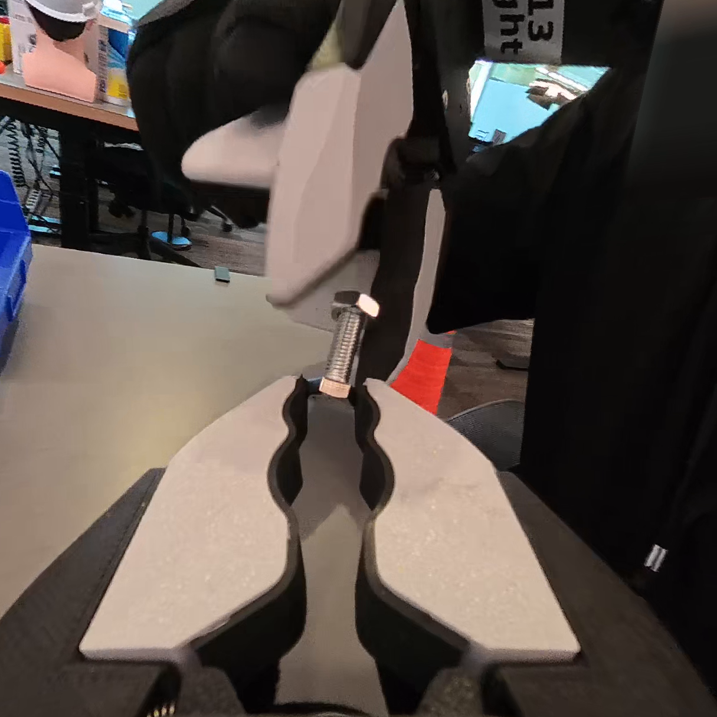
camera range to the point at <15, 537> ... 243 millimetres
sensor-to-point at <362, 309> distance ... 136 millimetres
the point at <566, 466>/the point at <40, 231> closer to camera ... the point at <566, 466>
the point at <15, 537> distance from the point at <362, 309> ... 247 millimetres
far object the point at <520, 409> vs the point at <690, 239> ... the point at <520, 409>
